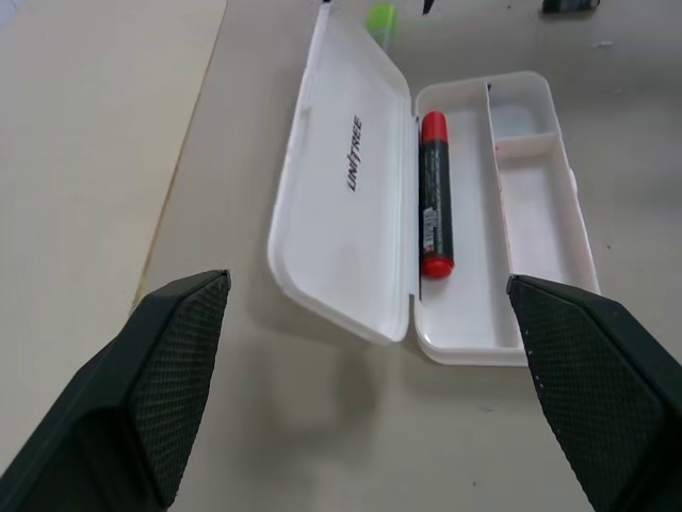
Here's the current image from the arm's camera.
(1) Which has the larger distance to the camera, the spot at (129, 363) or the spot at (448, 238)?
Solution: the spot at (448, 238)
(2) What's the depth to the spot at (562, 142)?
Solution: 24.6 cm
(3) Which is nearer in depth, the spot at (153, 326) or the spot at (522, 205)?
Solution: the spot at (153, 326)
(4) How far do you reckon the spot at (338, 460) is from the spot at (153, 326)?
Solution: 16.3 cm
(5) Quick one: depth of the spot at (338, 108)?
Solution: 22.7 cm
